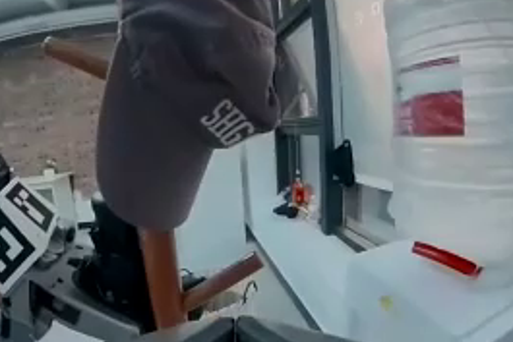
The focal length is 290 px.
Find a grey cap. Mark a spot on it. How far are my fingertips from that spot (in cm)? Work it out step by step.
Where the fingertips would meet: pixel (221, 316), depth ≈ 10.7 cm
Grey cap: pixel (188, 85), depth ≈ 18.1 cm
Ahead = object depth - fingertip depth = 18.1 - 10.7 = 7.4 cm
Right of the fingertips ≈ -2.6 cm
Down from the fingertips ≈ -11.3 cm
Distance = √(ahead² + right² + down²) = √(7.4² + (-2.6)² + (-11.3)²) = 13.8 cm
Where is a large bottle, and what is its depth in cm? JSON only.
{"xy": [473, 28], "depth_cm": 27.0}
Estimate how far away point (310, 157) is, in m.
2.380
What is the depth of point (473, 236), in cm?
33.4
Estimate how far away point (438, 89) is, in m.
0.327
